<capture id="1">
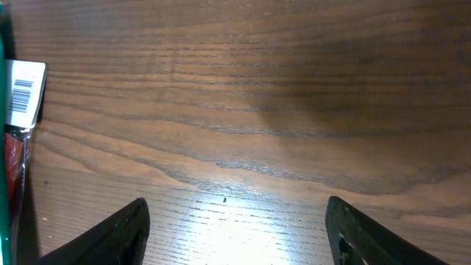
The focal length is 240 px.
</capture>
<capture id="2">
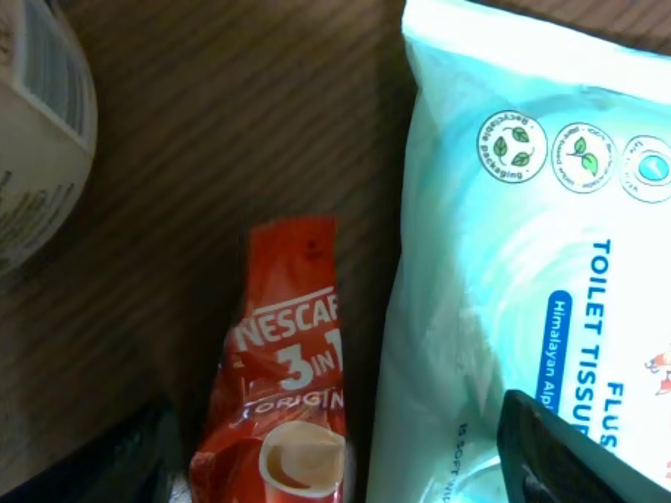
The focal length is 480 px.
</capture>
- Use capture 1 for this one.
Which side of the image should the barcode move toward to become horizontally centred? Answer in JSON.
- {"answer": "right"}
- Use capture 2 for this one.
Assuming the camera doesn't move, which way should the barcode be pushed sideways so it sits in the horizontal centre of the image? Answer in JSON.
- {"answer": "right"}
